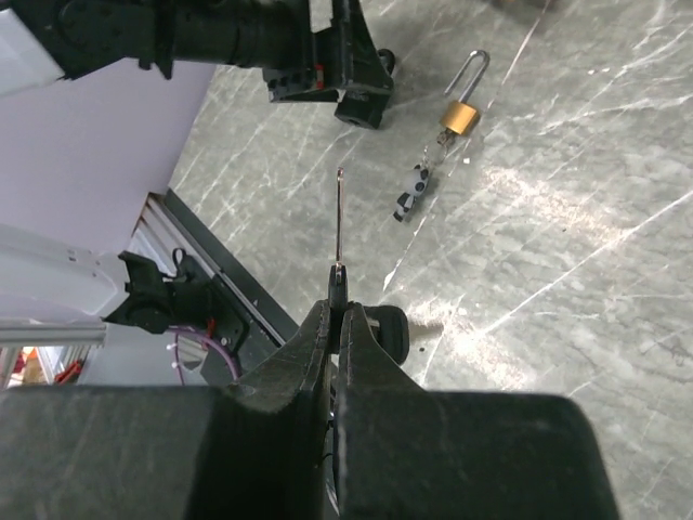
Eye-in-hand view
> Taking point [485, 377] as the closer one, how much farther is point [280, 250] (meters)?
0.186m
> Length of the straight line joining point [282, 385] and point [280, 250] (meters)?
0.483m
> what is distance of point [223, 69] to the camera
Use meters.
0.700m
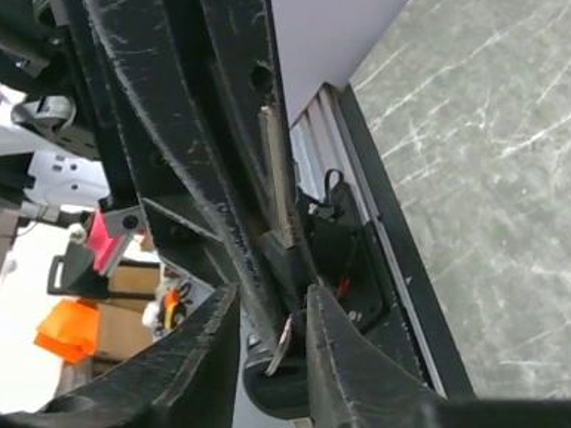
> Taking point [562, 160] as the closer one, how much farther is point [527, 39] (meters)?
0.076m
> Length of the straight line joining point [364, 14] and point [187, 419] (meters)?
0.751m
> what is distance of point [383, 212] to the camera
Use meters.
0.632m
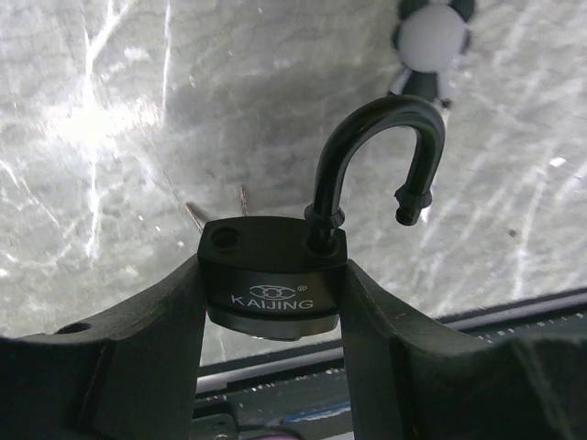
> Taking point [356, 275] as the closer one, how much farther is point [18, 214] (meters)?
0.052m
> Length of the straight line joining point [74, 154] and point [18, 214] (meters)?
0.045m
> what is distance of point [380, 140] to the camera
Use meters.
0.189m
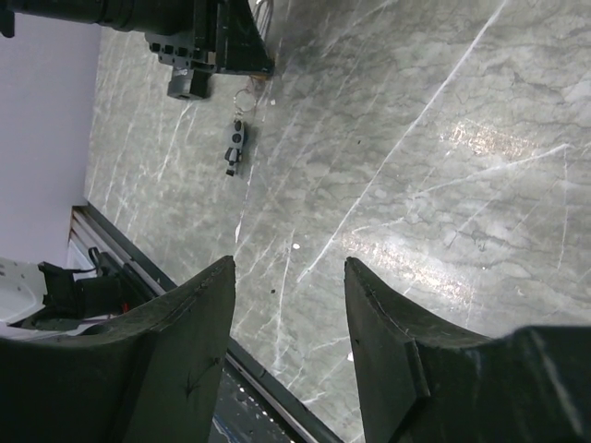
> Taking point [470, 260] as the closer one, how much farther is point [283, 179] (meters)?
0.114m
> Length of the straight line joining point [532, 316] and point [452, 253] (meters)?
0.057m
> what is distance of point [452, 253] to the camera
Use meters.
0.240m
